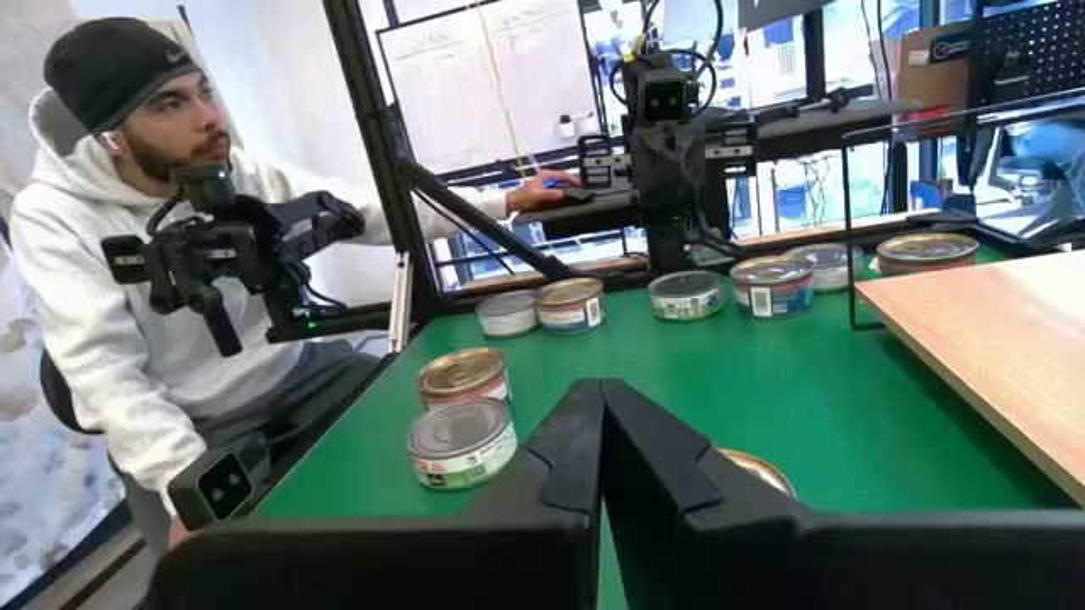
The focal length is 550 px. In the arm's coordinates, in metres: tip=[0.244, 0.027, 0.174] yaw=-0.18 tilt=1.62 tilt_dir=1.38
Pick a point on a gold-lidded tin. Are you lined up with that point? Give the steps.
Gold-lidded tin: at (465, 375)
Spot straight below the gripper: below the picture
Offset right in the picture ≈ -0.120 m
Offset up in the picture ≈ 0.364 m
Picture right, in the arm's axes = (cos(yaw), sin(yaw)) = (cos(-0.18), sin(-0.18)) = (0.984, -0.179)
Picture up, in the arm's axes = (-sin(yaw), cos(yaw)) = (0.179, 0.984)
Move = offset right × picture right + offset up × picture up = -0.120 × (0.984, -0.179) + 0.364 × (0.179, 0.984) = (-0.053, 0.380) m
New position = tip + move = (0.244, 0.027) + (-0.053, 0.380) = (0.191, 0.407) m
Length of the move = √((-0.053)² + 0.380²) = 0.384 m
Lined up (within 0.02 m)? 0.384 ≥ 0.02, so no
